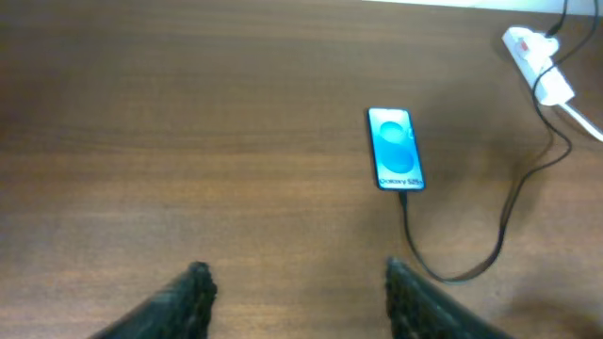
**Can you tell me the distance from the gripper's fingers to the phone? Answer in a sentence.**
That's about 42.0 centimeters.

